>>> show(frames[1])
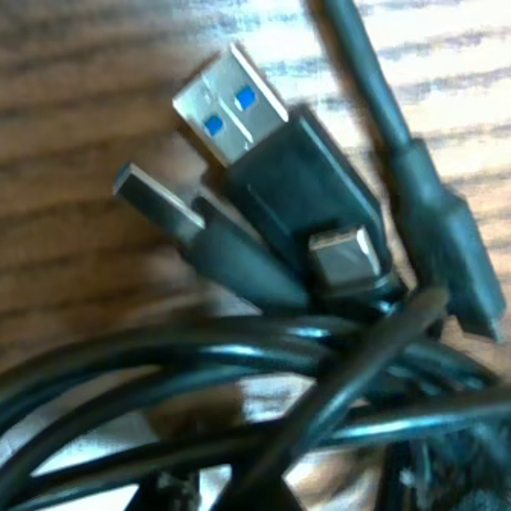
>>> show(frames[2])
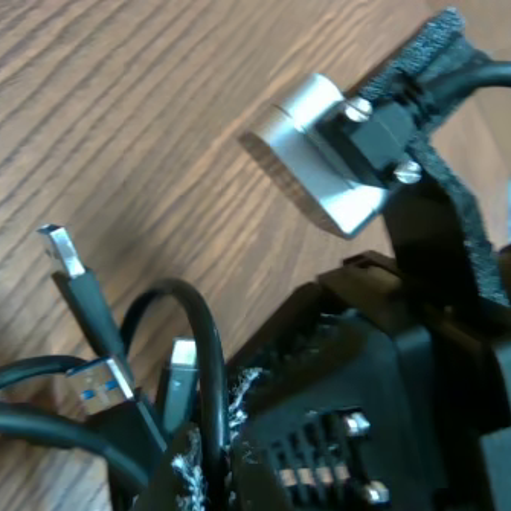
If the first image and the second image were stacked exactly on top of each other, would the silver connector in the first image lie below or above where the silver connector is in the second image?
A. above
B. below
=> A. above
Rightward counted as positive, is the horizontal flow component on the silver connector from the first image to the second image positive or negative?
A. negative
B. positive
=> A. negative
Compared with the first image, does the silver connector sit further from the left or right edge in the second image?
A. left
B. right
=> B. right
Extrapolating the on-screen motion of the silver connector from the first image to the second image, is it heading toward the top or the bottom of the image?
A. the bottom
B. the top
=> A. the bottom
